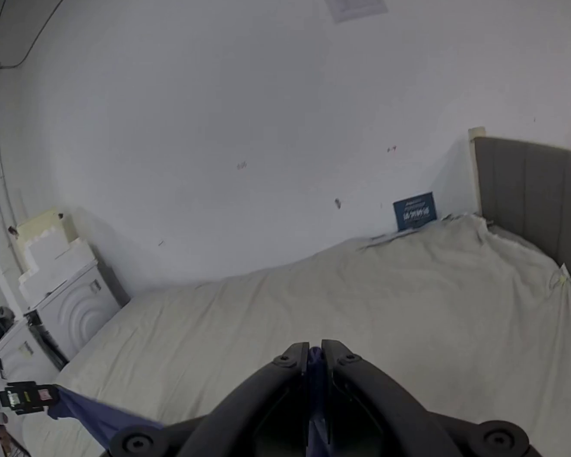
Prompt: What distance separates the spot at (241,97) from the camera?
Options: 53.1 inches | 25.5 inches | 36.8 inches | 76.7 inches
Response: 36.8 inches

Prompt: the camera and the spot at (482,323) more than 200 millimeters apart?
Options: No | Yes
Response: Yes

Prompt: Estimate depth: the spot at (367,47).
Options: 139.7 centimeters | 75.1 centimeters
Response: 75.1 centimeters

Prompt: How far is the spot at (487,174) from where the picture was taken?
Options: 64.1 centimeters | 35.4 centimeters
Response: 64.1 centimeters

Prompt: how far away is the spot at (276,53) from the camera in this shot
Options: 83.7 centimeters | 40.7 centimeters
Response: 83.7 centimeters

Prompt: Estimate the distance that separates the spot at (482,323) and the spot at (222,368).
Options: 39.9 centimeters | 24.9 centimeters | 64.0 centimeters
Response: 64.0 centimeters

